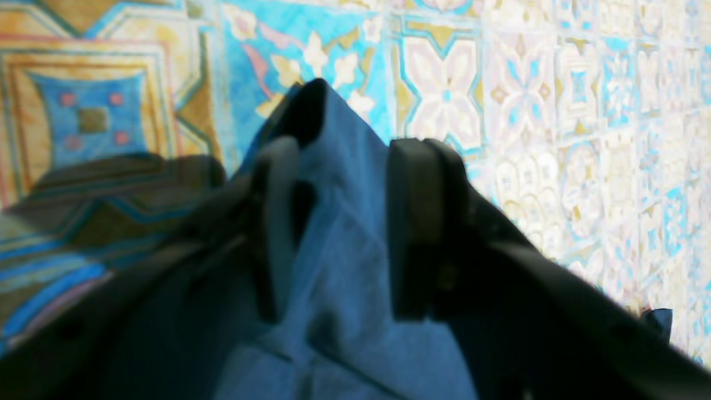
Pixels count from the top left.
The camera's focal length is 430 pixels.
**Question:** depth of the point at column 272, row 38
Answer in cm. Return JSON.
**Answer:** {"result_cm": 17.6}

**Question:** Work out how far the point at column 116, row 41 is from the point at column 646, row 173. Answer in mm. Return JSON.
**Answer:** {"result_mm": 509}

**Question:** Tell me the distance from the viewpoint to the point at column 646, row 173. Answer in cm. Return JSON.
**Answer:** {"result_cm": 46.3}

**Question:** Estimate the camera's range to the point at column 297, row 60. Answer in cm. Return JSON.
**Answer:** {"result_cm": 18.4}

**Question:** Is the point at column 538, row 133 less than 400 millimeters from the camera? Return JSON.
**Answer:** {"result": true}

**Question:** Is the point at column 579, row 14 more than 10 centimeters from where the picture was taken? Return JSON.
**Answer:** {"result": true}

